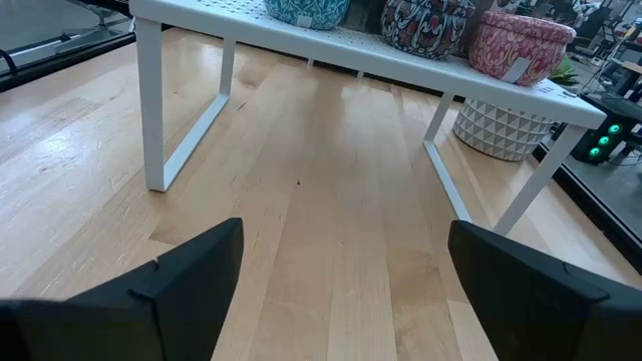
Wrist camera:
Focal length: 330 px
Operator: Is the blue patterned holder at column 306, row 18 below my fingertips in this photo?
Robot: no
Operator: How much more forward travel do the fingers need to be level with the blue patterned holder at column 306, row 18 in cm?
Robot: ~13.9 cm
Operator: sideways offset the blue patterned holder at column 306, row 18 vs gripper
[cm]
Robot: left 1.9 cm
